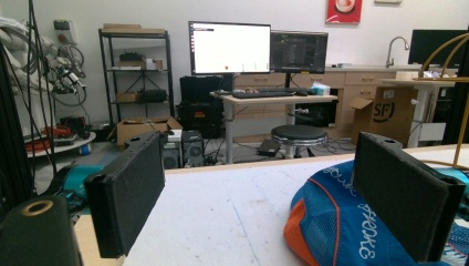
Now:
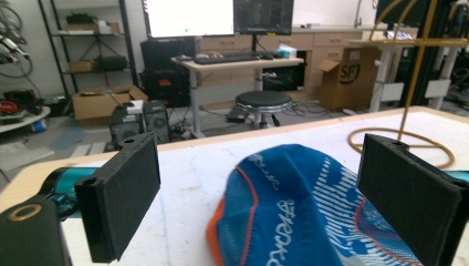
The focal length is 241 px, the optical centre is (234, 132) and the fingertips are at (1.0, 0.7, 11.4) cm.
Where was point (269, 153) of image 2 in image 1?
[345, 165]
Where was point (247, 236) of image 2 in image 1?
[337, 229]
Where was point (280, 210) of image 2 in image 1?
[363, 209]
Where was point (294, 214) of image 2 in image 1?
[375, 214]
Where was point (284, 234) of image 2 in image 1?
[370, 229]
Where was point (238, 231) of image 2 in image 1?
[326, 225]
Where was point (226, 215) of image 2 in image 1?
[310, 214]
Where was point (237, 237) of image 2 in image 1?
[326, 230]
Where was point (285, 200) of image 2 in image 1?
[364, 203]
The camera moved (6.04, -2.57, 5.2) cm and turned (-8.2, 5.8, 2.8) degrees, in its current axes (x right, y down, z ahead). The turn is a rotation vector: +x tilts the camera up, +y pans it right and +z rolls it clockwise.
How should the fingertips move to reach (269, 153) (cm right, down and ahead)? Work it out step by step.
Match in image 1: (345, 165)
Lens distortion: small
Corrected for the turn = (345, 165) rotated by (8.2, -5.8, -2.8) degrees = (316, 125)
Parallax in x = 316 - 269 = 47 px
Pixels from centre = 316 - 234 = 82 px
Depth = (focal length * move right - pixels from centre * move ahead) / parallax = (241 * 6.04 - 82 * 5.2) / 47 = (1455.64 - 426.4) / 47 = 1029.24 / 47 = 21.9 cm
Right of the camera = (x - centre x) * depth / focal length = (269 - 234) * 21.9 / 241 = 3.2 cm
Down from the camera = (y - centre y) * depth / focal length = (153 - 132) * 21.9 / 241 = 1.9 cm
From the fingertips = (right, down, depth) - fingertips = (3.2, 1.9, 21.9) - (1.0, 0.7, 11.4) = (2.2, 1.2, 10.5) cm
Would closing now pinch that exact spot? no
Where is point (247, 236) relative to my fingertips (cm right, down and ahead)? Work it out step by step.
Match in image 1: (337, 229)
Lens distortion: small
Corrected for the turn = (337, 229) rotated by (8.2, -5.8, -2.8) degrees = (309, 184)
Parallax in x = 309 - 247 = 62 px
Pixels from centre = 309 - 234 = 75 px
Depth = (focal length * move right - pixels from centre * move ahead) / parallax = (241 * 6.04 - 75 * 5.2) / 62 = (1455.64 - 390) / 62 = 1065.64 / 62 = 17.2 cm
Right of the camera = (x - centre x) * depth / focal length = (247 - 234) * 17.2 / 241 = 0.9 cm
Down from the camera = (y - centre y) * depth / focal length = (236 - 132) * 17.2 / 241 = 7.4 cm
From the fingertips = (right, down, depth) - fingertips = (0.9, 7.4, 17.2) - (1.0, 0.7, 11.4) = (-0.1, 6.7, 5.8) cm
Would closing now pinch that exact spot? no
